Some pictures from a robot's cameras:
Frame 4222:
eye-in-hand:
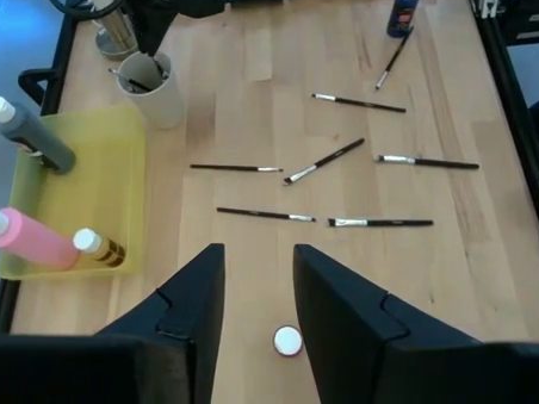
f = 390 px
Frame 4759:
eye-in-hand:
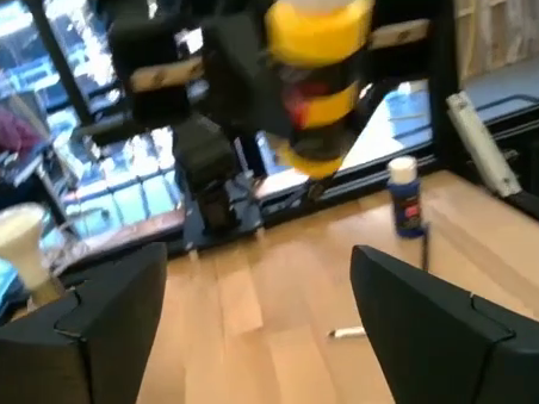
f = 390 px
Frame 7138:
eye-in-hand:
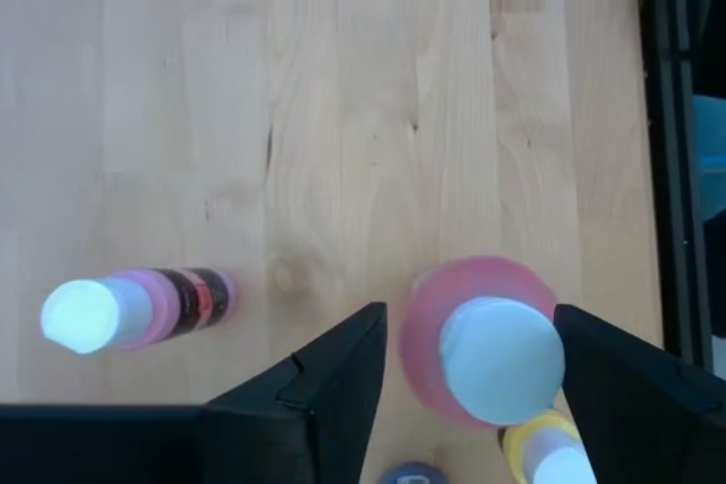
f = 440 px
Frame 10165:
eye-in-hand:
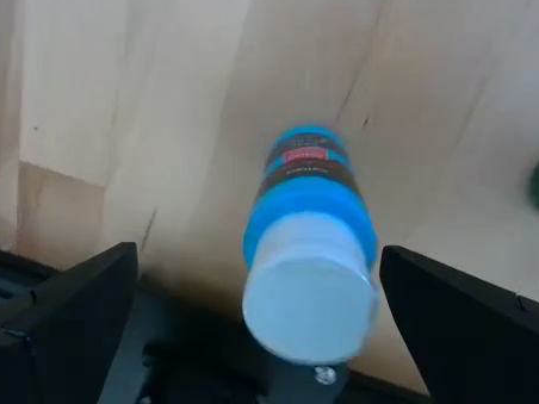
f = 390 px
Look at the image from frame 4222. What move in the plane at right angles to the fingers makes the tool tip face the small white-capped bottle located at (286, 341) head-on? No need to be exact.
right by 5 centimeters, down by 22 centimeters
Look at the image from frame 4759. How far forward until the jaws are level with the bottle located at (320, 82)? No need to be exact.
5 centimeters
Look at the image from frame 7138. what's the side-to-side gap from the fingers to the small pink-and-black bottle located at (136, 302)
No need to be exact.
left by 12 centimeters
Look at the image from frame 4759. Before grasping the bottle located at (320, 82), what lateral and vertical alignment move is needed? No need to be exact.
right by 3 centimeters, up by 5 centimeters
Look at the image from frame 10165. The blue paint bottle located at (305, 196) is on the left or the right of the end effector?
right
